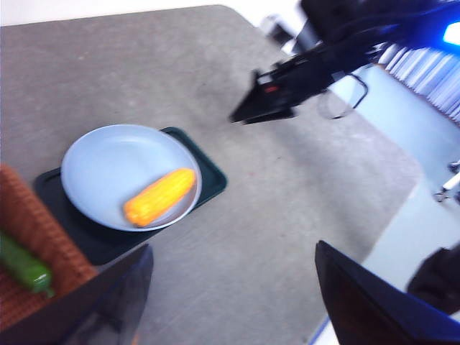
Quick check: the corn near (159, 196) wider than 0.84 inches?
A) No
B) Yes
B

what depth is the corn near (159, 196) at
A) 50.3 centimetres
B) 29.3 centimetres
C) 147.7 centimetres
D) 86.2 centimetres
A

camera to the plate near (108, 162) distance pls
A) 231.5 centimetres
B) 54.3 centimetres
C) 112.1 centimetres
B

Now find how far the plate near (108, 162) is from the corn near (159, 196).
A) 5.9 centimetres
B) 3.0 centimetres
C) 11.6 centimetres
C

